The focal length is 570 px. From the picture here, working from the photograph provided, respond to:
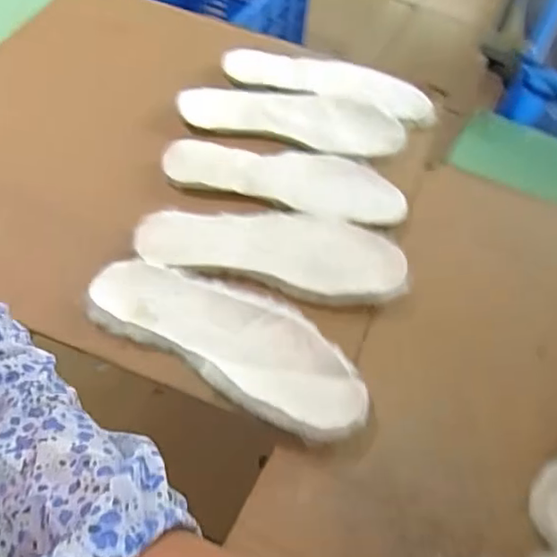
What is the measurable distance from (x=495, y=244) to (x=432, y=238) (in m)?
0.07

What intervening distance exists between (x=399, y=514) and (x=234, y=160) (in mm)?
418

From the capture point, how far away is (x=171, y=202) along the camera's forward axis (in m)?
0.64

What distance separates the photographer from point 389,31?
78.03 inches

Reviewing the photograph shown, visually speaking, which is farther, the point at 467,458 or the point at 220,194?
the point at 220,194

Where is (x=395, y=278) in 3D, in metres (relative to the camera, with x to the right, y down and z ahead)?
(0.118, -0.001, 0.580)

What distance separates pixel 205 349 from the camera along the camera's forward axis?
1.753ft

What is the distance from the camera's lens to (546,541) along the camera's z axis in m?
0.47

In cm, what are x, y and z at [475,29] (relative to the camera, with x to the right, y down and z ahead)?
(63.6, -80.5, 185.2)

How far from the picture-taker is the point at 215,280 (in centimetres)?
58.2

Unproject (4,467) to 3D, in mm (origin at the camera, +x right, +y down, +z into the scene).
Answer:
(-114, 79, 239)

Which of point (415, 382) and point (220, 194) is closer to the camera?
point (415, 382)

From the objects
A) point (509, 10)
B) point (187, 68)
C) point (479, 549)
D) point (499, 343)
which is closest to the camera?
point (479, 549)

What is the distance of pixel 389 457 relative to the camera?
512mm

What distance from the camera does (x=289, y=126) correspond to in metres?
0.72

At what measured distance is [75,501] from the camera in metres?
0.22

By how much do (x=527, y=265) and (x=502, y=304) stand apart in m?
0.06

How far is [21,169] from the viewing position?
0.61 meters

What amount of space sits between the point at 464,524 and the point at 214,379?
0.24 m

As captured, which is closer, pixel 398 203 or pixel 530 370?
pixel 530 370

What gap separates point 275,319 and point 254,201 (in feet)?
0.52

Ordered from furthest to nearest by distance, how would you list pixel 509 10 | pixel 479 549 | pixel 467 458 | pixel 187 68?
pixel 509 10, pixel 187 68, pixel 467 458, pixel 479 549

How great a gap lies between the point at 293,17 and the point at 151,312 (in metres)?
1.36
